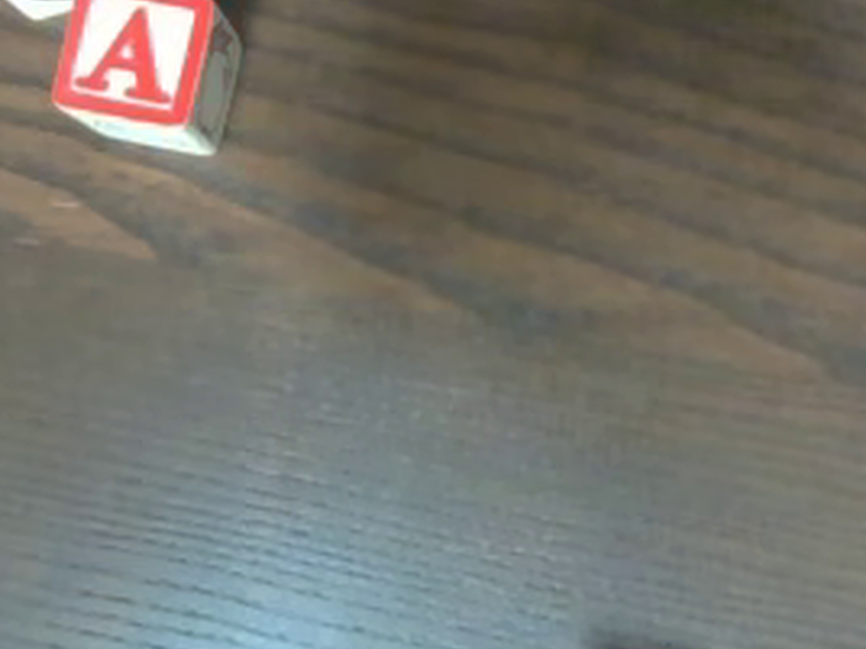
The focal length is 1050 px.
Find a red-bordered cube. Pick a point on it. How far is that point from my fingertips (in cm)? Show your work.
Where the fingertips would meet: at (450, 645), depth ≈ 9.5 cm
Red-bordered cube: at (147, 66), depth ≈ 22.2 cm
Ahead = object depth - fingertip depth = 22.2 - 9.5 = 12.7 cm
Right of the fingertips ≈ -6.6 cm
Down from the fingertips ≈ -7.8 cm
Straight-line distance = √(ahead² + right² + down²) = √(12.7² + (-6.6)² + (-7.8)²) = 16.3 cm
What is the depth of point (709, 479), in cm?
24.6
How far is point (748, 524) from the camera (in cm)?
24.5
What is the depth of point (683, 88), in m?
0.253
